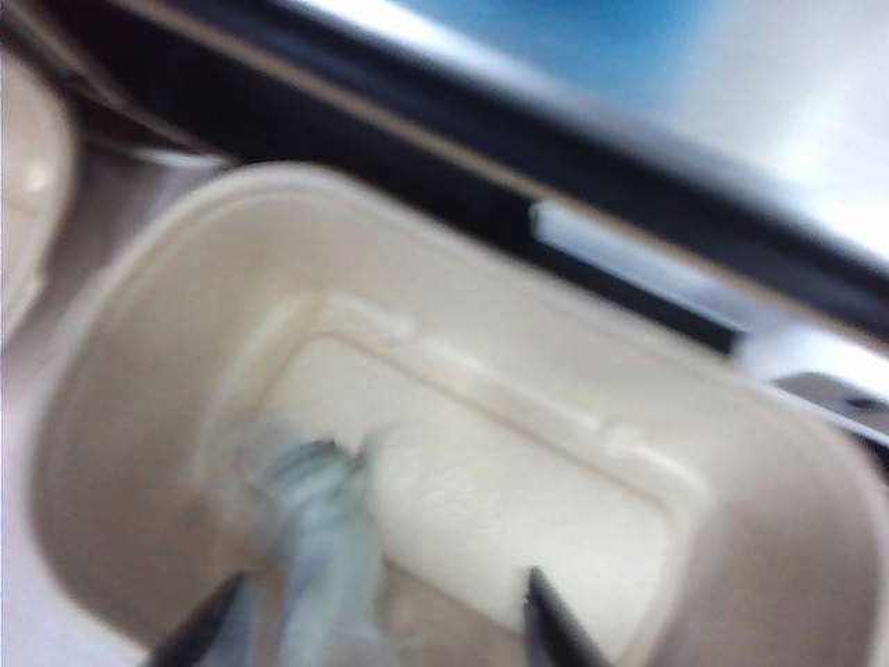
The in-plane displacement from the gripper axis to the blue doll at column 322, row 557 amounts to 2.9cm to the left and 6.8cm down.
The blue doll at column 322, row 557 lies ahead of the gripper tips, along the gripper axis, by 5.8cm.
